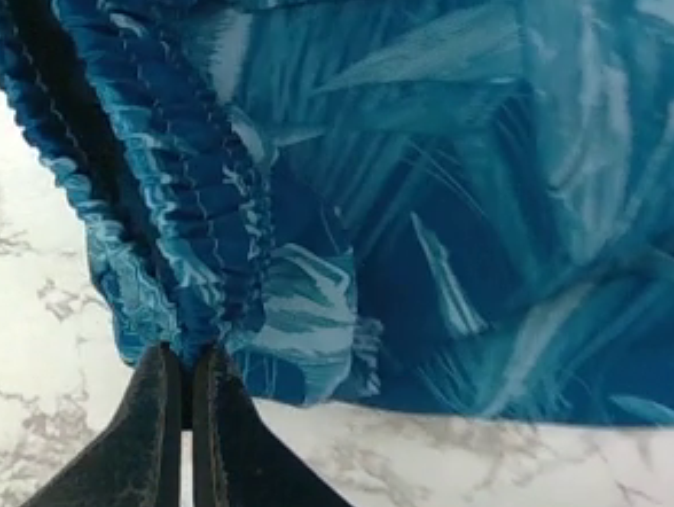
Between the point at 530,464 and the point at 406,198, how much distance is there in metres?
0.093

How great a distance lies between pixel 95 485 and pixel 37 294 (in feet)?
0.537

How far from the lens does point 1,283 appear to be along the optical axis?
237 millimetres

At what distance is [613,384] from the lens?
265 mm

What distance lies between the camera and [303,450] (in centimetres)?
26.7

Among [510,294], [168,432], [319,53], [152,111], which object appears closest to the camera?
[168,432]

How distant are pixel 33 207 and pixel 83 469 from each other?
153mm

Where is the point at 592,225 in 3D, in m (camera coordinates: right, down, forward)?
(0.066, -0.007, 0.246)

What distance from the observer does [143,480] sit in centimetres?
8.9

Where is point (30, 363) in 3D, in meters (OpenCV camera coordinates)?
(-0.087, 0.032, 0.247)

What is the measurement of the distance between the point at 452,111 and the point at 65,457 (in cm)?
14.9

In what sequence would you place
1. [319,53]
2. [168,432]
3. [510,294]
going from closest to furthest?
1. [168,432]
2. [319,53]
3. [510,294]

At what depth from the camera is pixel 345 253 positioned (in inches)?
9.19

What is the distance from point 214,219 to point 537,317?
13.3cm

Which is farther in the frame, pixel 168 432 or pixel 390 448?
pixel 390 448

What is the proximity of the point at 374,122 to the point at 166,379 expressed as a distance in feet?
0.399

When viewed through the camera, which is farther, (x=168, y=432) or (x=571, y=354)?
(x=571, y=354)

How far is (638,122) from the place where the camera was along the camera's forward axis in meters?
0.238

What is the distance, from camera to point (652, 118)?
0.778 ft

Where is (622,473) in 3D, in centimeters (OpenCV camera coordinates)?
(8.3, 6.5, 28.0)

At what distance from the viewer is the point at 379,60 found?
22.5cm

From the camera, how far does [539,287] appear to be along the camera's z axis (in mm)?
251
